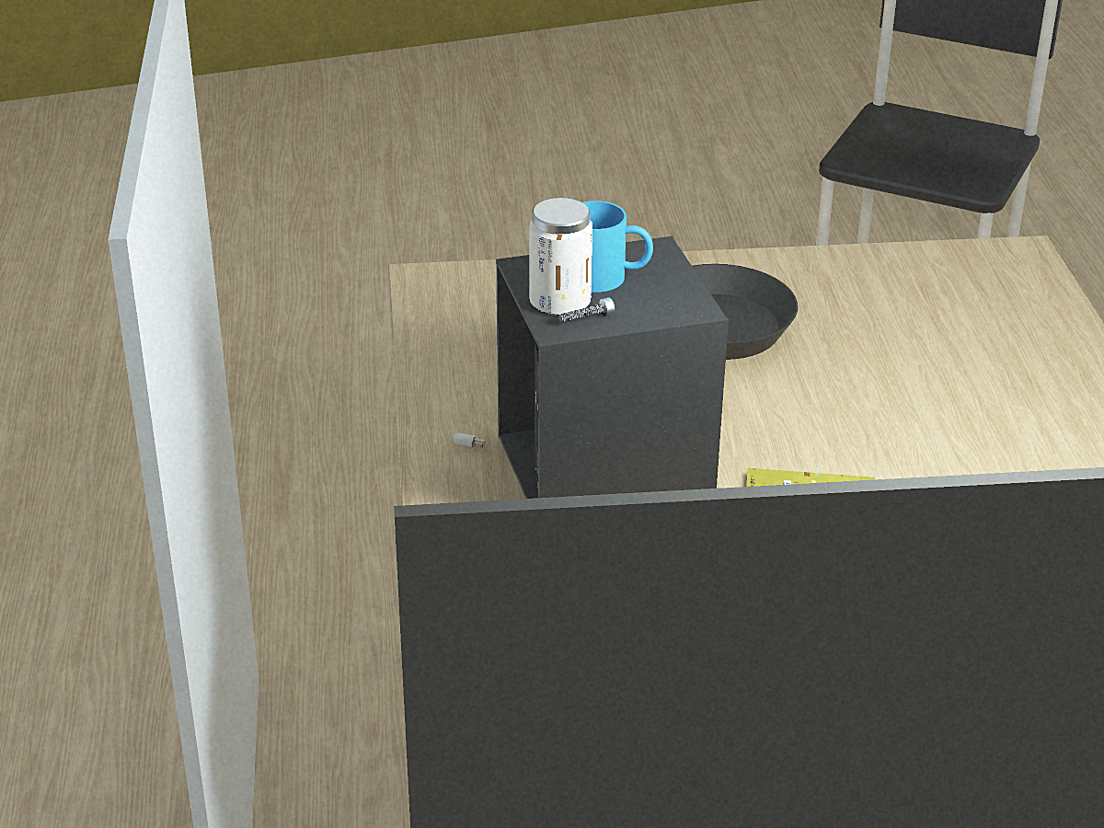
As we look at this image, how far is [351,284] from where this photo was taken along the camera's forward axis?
482.1cm

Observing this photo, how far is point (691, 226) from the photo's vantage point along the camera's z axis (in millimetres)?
5087

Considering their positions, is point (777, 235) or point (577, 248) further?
point (777, 235)

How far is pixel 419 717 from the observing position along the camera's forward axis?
7.185 feet

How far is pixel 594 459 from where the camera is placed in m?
2.48

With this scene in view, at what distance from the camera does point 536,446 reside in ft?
8.42

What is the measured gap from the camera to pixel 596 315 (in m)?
2.42

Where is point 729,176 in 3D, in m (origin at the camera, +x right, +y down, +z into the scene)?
(0.505, -0.678, 5.333)

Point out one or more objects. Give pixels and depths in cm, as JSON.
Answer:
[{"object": "jar", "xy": [560, 256], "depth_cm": 235.8}]

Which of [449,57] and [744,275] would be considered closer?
[744,275]

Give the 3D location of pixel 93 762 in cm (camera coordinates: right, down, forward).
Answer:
(-83.6, 63.5, 341.3)

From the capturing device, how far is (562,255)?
235.7cm

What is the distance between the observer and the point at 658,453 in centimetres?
250.0

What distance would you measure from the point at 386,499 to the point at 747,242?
144.7 centimetres

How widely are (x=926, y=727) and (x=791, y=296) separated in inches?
34.42

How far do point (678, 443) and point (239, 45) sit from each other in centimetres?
374.8

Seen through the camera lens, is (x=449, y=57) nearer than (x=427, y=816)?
No

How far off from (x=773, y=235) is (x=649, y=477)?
8.653 feet
